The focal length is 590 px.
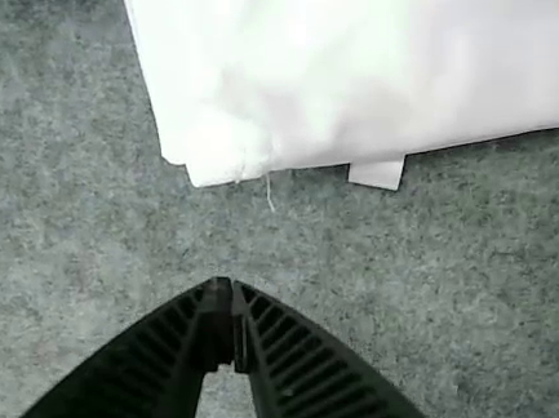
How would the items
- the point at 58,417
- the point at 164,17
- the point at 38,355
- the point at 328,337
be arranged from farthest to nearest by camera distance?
the point at 38,355, the point at 164,17, the point at 328,337, the point at 58,417

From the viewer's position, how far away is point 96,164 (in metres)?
0.168

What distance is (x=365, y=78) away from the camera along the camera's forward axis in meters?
0.151

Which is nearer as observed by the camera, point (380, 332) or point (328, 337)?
point (328, 337)

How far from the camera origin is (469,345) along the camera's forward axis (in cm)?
18.0

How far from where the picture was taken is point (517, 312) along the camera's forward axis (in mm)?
177

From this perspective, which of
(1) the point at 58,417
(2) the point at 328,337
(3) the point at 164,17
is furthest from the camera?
(3) the point at 164,17

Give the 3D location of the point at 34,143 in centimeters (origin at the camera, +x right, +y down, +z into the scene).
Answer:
(-7.1, -1.9, 16.7)

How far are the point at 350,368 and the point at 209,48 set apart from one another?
0.298ft

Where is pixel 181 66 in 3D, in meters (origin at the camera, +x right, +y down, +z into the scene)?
(-0.026, -0.038, 0.155)

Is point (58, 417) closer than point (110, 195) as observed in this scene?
Yes

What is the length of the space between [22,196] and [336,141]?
0.308 ft

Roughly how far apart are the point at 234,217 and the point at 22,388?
0.090 metres

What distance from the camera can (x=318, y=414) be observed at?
0.092 metres

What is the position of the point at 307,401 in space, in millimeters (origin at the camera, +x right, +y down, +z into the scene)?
(4, 31, 95)

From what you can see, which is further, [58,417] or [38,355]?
[38,355]

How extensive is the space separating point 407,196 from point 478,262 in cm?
2.9

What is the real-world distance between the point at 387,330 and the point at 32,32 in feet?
0.439

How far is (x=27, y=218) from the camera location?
0.568 ft

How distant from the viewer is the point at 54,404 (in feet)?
0.298

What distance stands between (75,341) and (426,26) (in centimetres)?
13.7

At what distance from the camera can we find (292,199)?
0.170m

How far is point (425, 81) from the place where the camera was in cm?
15.3
